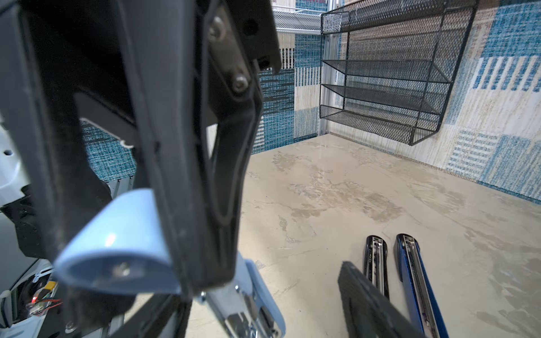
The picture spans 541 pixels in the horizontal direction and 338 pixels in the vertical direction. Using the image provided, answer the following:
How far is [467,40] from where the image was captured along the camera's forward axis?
1.446 feet

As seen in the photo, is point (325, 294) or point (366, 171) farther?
point (366, 171)

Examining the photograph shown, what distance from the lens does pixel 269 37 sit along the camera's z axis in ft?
0.282

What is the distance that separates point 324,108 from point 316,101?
0.414ft

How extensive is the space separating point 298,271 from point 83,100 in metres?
0.292

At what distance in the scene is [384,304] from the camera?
0.221 ft

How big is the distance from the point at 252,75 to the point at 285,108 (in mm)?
689

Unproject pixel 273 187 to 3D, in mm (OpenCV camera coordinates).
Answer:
(14, 49, 477)

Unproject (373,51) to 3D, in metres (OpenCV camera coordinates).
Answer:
(0.337, -0.343, 0.608)

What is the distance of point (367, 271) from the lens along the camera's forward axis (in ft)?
0.823

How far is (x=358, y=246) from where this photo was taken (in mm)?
311

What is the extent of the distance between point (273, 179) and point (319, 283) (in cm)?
27.5

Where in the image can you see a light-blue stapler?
[117,243]

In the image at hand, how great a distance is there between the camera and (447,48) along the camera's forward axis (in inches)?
17.64

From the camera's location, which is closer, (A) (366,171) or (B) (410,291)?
(B) (410,291)

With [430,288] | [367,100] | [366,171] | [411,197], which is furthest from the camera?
[367,100]

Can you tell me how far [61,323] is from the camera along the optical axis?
0.227m

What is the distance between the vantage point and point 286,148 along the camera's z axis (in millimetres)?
697
